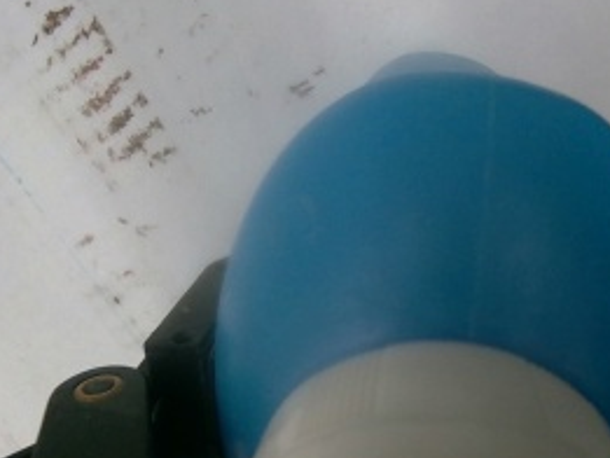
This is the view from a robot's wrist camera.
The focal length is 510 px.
<question>I need to know which of the point at <293, 10> and the point at <78, 181> is farther from the camera. Reply in plain English.</question>
<answer>Comparing how far the point at <293, 10> and the point at <78, 181> are from the camera, the farther is the point at <78, 181>.</answer>
<question>closer one? the point at <47, 33> / the point at <587, 24>
Reply in plain English.</question>
<answer>From the camera's viewpoint, the closer of the point at <47, 33> and the point at <587, 24> is the point at <587, 24>.</answer>
<question>Judge whether the point at <12, 127> lies more than 100 millimeters away from the camera. Answer yes or no.</question>
<answer>yes</answer>
<question>Estimate depth: the point at <19, 78>. Measure in millimeters. Roughly is fine. Reply in plain English.</question>
<answer>Measured from the camera, the point at <19, 78> is 230 millimeters away.</answer>
<question>what depth is the point at <143, 218> at
Measure in millimeters. Roughly is fine. Reply in plain English.</question>
<answer>The estimated depth of the point at <143, 218> from the camera is 239 millimeters.</answer>
<question>Judging from the image, how far is the point at <47, 33> from the point at <587, 24>, in millimeters? Roughly is fine. Reply in plain English.</question>
<answer>The segment joining the point at <47, 33> and the point at <587, 24> has a length of 211 millimeters.</answer>
